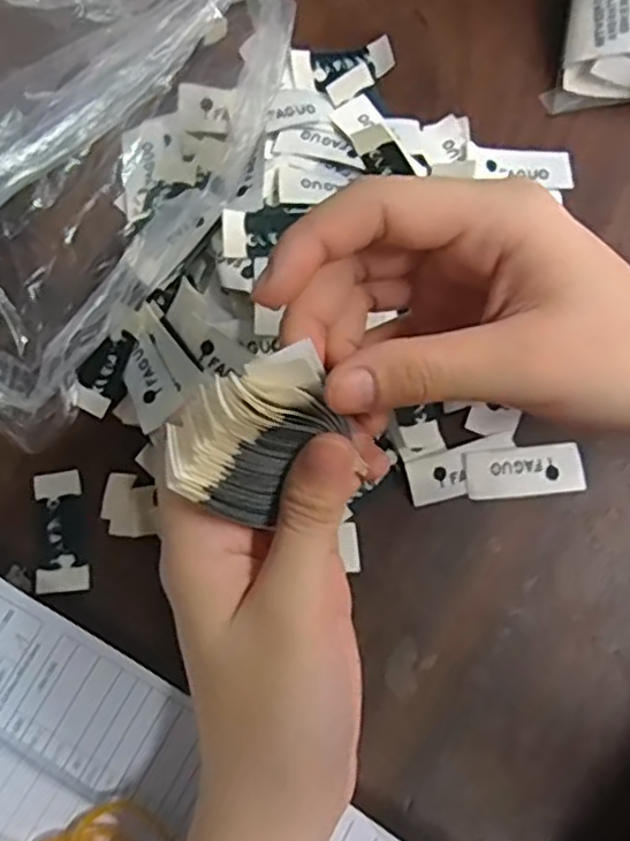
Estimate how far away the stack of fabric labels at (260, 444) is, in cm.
20.8
